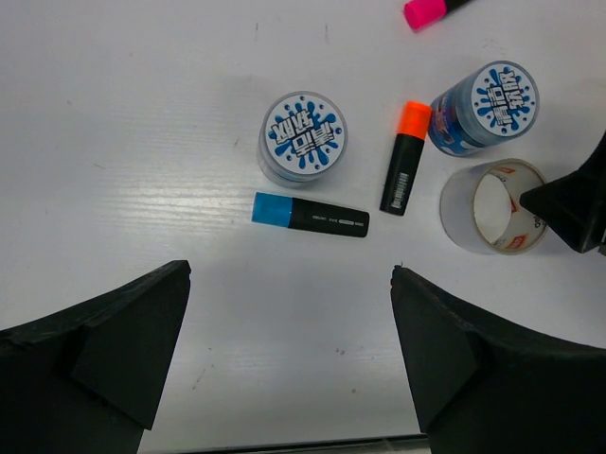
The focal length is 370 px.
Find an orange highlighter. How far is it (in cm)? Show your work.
Position in the image: (415, 118)
Endpoints: (392, 212), (419, 103)
Apparent span = sqrt((419 - 392)**2 + (212 - 103)**2) = 112 px
Actual span ~ 10.3 cm
Depth = focal length * actual span / apparent span = 370 * 10.3 / 112 = 34.0 cm
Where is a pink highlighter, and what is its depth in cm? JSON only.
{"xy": [421, 13], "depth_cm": 34.2}
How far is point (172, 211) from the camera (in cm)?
32.0
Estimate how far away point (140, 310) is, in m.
0.11
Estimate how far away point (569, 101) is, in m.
0.38
